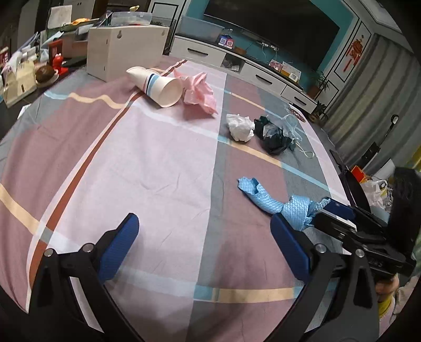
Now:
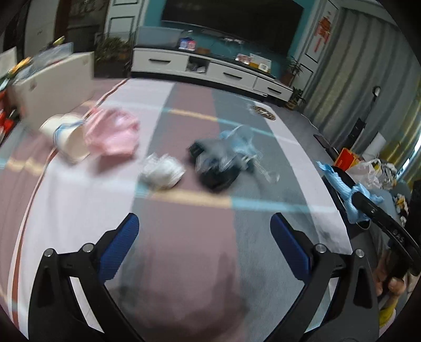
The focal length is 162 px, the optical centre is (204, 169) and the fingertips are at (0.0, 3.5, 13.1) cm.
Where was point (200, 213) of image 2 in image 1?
[264, 164]
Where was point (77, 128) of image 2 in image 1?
[174, 79]
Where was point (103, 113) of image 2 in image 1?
[204, 74]
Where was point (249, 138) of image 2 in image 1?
[294, 125]
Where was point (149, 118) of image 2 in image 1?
[216, 94]
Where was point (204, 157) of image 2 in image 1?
[269, 127]
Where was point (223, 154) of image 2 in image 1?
[283, 127]
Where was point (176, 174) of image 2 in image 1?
[251, 133]
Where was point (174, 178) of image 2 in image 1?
[249, 136]
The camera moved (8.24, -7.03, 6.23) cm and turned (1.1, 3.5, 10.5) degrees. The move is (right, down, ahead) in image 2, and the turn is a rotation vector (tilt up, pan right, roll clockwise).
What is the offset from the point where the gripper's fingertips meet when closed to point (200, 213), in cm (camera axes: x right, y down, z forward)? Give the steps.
Same point in image 1: (264, 164)
Lens distortion: small
With the camera's turn undone = (264, 164) rotated by (-1.1, -3.5, -10.5) degrees = (251, 157)
Shift in y = 157 − 213 = -56 px
Pixels from centre = 157 − 169 = -12 px
Depth = (focal length × move down − pixels from centre × move ahead) / shift = (162 × (-7.03) − (-12) × 6.23) / (-56) = (-1138.86 − (-74.76)) / (-56) = -1064.1 / (-56) = 19.0 cm
Right of the camera = (x − centre x) × depth / focal length = (200 − 204) × 19.0 / 162 = -0.5 cm
Down from the camera = (y − centre y) × depth / focal length = (213 − 169) × 19.0 / 162 = 5.2 cm
From the fingertips = (right, down, depth) − fingertips = (-0.5, 5.2, 19.0) − (0.0, 3.5, 13.1) = (-0.5, 1.7, 5.9) cm
If I closed now, would that point be between the fingertips? no
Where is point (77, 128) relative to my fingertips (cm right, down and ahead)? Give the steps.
Same point in image 1: (174, 79)
Lens distortion: too large to triangulate
Estimated depth ≈ 16.0 cm
Right of the camera ≈ -16.6 cm
Down from the camera ≈ -5.3 cm
From the fingertips = (right, down, depth) − fingertips = (-16.6, -5.3, 16.0) − (0.0, 3.5, 13.1) = (-16.6, -8.8, 2.9) cm
If I closed now, would that point be between the fingertips? no
